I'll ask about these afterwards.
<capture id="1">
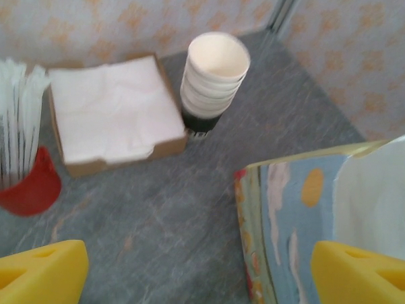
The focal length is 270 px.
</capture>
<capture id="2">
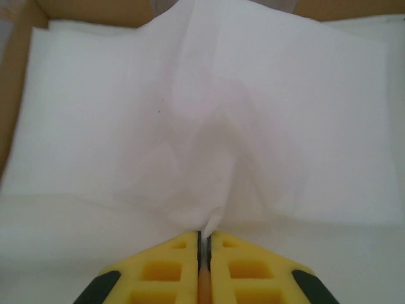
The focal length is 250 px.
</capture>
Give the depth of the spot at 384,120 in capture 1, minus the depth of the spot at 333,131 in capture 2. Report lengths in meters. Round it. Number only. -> 0.50
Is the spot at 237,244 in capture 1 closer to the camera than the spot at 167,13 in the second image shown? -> No
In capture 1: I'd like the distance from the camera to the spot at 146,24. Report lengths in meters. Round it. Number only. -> 0.55
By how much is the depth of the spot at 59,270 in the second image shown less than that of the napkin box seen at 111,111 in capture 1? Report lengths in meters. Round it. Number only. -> 0.37
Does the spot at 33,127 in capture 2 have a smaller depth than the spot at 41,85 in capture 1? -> Yes
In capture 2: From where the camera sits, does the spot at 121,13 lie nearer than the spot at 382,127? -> No
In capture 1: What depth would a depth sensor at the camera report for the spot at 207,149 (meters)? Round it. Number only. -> 0.52
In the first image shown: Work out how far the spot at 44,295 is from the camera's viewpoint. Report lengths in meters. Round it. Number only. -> 0.07
